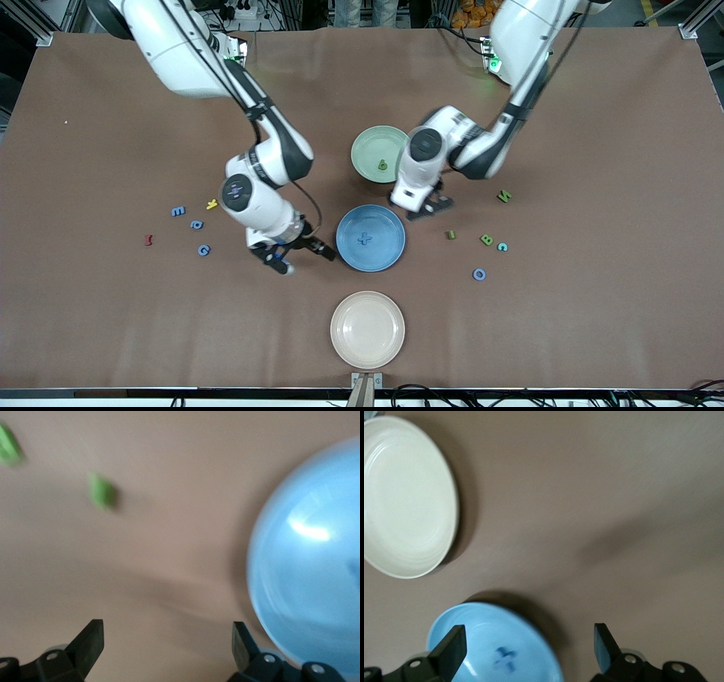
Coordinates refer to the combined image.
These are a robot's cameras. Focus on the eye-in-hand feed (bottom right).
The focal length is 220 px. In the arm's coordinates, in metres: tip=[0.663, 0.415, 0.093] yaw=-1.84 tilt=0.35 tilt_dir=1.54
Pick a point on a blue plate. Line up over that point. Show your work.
Blue plate: at (471, 637)
Going straight down, the gripper lands at: (563, 582)
Gap right in the image: about -0.131 m
Gap up in the image: about -0.092 m
Image right, in the arm's axes = (cos(yaw), sin(yaw)) = (cos(-1.84), sin(-1.84)) = (-0.266, -0.964)
Image up, in the arm's axes = (-sin(yaw), cos(yaw)) = (0.964, -0.266)
Move = gap right * image right + gap up * image up = -0.131 * (-0.266, -0.964) + (-0.092) * (0.964, -0.266) = (-0.054, 0.151) m
Target = tip + move = (0.663, 0.415) + (-0.054, 0.151) = (0.609, 0.566) m
Length of the move = sqrt((-0.054)^2 + 0.151^2) = 0.160 m
Lined up to begin with (within 0.02 m)? 0.160 >= 0.02, so no
